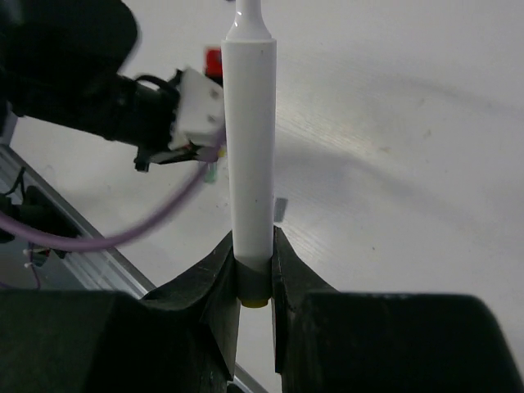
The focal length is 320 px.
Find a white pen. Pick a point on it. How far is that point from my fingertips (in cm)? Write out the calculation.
Where the fingertips would meet: pixel (256, 235), depth ≈ 14.9 cm
White pen: pixel (250, 131), depth ≈ 8.6 cm
Forward = object depth - fingertip depth = 8.6 - 14.9 = -6.3 cm
Right of the fingertips ≈ 0.1 cm
Down from the fingertips ≈ -3.5 cm
Straight-line distance = √(forward² + right² + down²) = √((-6.3)² + 0.1² + (-3.5)²) = 7.2 cm
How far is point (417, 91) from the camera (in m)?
0.351
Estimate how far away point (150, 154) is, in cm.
31.3
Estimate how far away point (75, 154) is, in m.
0.643
